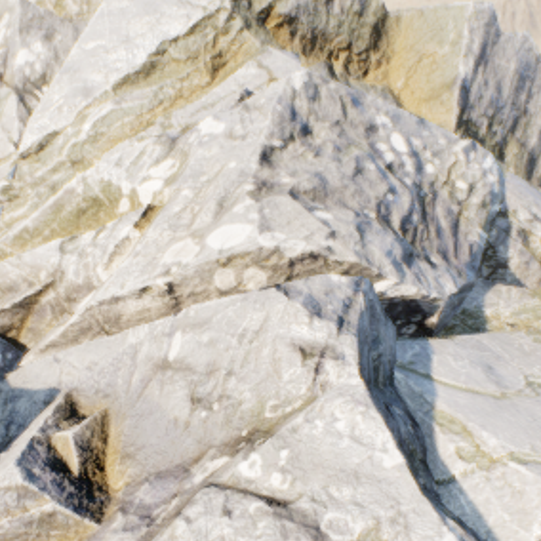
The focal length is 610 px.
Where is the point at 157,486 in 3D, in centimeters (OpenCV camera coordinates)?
(-137, 262, 694)

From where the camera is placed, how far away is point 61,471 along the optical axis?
7305 millimetres

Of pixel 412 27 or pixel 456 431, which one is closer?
pixel 456 431

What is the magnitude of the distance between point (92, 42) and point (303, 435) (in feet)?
55.5

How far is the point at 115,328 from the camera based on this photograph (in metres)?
10.3

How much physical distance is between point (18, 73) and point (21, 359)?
44.2 ft

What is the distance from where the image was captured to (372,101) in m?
14.2

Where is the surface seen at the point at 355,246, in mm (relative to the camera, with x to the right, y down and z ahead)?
(1336, -296, 10499)

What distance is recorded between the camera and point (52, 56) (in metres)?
21.5

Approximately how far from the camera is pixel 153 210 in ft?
36.8

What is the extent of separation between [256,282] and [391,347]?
2424mm

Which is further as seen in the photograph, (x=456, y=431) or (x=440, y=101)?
(x=440, y=101)

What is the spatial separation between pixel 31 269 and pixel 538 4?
6963cm

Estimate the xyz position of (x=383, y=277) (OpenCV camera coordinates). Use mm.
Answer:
(1857, 206, 10744)

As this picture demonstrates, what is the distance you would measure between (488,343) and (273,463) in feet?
24.6

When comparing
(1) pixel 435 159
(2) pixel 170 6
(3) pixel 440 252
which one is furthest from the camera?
(2) pixel 170 6

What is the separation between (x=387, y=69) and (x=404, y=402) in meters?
15.0

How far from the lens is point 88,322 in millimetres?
10030

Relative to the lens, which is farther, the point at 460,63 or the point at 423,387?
the point at 460,63

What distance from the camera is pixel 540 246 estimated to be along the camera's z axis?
56.5 feet

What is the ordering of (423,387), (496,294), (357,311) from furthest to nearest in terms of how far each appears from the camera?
(496,294), (423,387), (357,311)

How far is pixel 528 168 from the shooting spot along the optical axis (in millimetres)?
22087

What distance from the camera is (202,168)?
1138 cm
